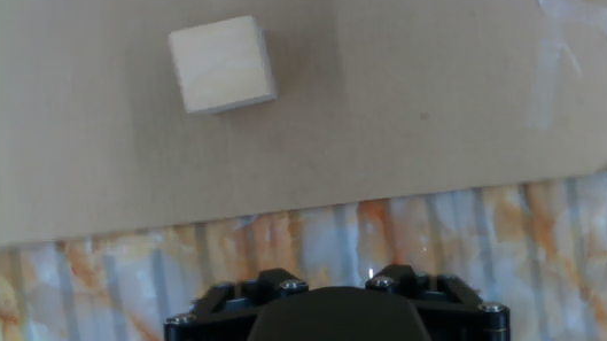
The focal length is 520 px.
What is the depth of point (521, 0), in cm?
43.8
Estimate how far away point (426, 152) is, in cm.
44.0
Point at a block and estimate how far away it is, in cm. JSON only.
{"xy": [219, 49], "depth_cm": 37.6}
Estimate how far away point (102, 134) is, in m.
0.437
